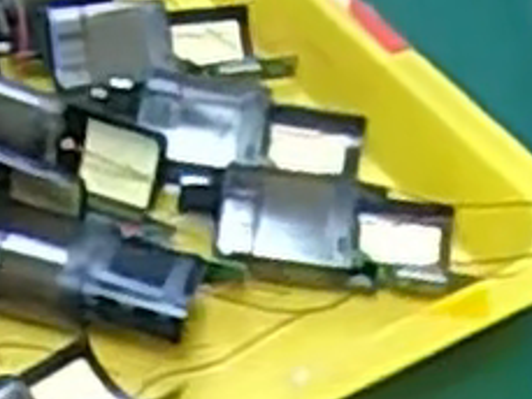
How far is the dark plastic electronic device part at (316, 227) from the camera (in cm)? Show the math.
Edge pixels: (179, 206), (451, 246)
Physical span ≈ 8.8 cm
Apparent span = √((451 − 179)² + (246 − 206)²) = 275 px
Focal length ≈ 1510 px
Distance = focal length × physical span / apparent span = 1510 × 8.8 / 275 = 48.3 cm
